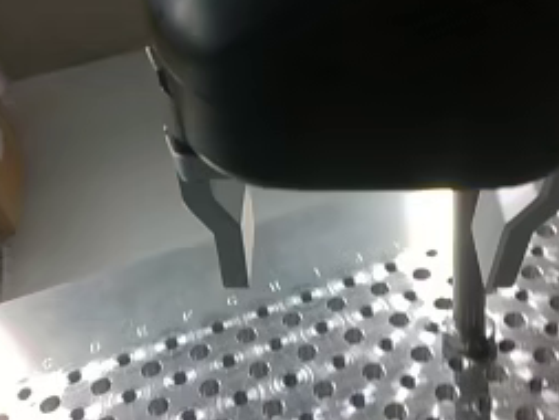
Input: Is the point at <129, 140> more in the foreground than the point at <12, 279>? Return a boolean.
Output: False
Input: Guess how far the point at <144, 239> is from the lens.
Output: 153.6cm.
Input: Estimate the camera's range to the point at <522, 405>.
Output: 22.6cm.
